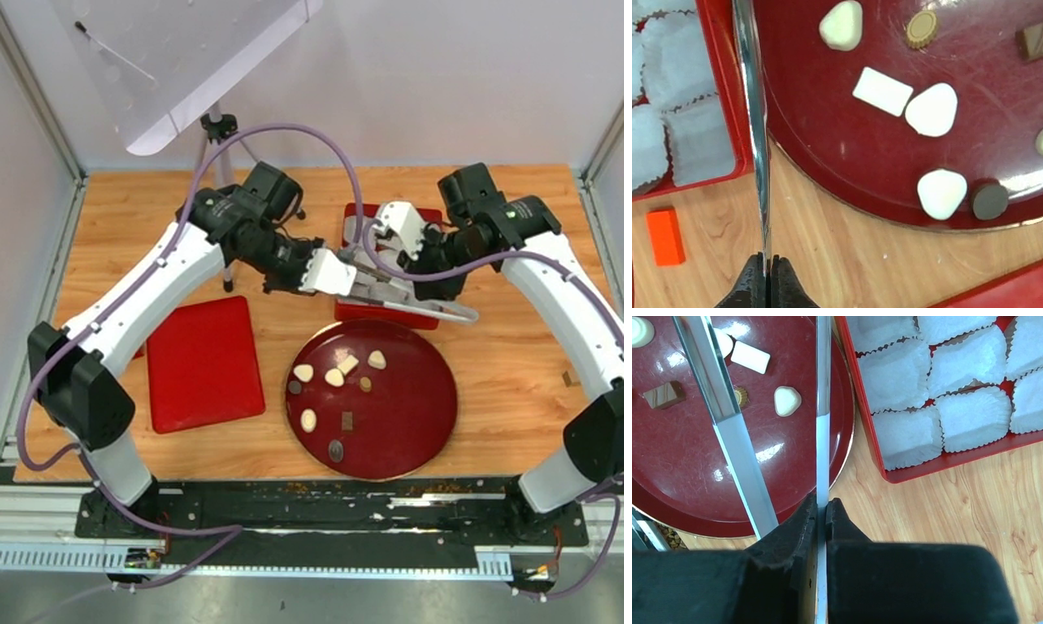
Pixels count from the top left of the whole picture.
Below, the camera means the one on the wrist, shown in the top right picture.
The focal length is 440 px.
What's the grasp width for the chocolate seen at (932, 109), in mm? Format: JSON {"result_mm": 34}
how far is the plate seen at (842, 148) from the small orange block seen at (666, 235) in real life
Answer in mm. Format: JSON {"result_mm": 173}
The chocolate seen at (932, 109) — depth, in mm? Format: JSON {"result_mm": 289}
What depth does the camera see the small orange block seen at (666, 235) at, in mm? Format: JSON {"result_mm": 390}
